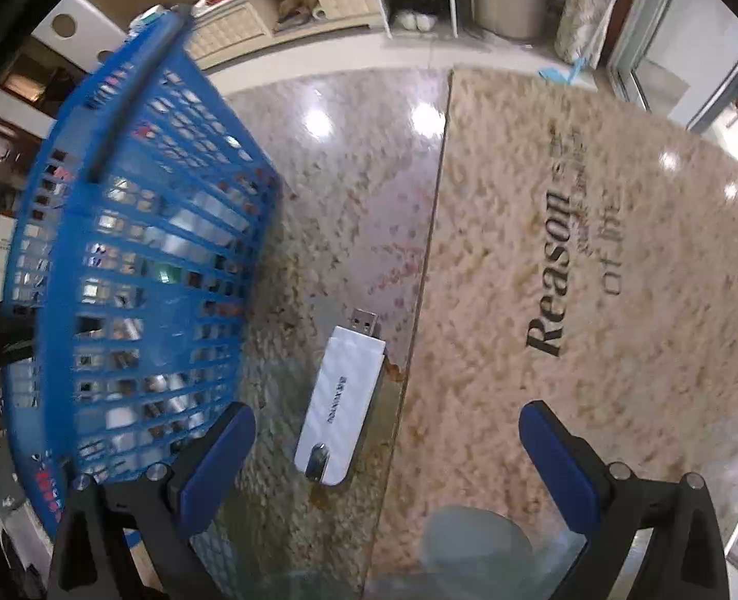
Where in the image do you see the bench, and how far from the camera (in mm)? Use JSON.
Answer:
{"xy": [566, 219], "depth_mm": 163}

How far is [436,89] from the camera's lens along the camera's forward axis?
0.207m

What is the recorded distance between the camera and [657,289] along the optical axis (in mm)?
137

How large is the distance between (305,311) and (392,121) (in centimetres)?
15.2

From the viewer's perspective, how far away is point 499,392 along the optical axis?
6.26 inches

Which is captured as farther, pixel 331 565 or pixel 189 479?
pixel 331 565

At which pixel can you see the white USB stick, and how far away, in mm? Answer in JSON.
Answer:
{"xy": [341, 406], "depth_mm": 170}

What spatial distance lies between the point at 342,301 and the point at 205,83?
15.6 centimetres

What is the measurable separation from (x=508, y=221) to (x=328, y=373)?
5.48 inches

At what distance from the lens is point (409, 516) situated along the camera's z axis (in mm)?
158

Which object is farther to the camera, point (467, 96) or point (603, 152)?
point (467, 96)

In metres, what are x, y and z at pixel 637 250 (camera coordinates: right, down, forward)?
(0.168, -0.034, 0.146)

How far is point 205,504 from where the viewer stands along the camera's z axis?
2.49 inches

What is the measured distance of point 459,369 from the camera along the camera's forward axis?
16.8cm

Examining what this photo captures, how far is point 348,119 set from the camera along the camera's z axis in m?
0.223

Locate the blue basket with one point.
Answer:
[128,282]

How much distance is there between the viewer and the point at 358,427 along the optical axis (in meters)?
0.166

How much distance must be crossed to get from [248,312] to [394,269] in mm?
107

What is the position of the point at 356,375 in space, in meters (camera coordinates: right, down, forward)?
(-0.007, 0.041, 0.172)
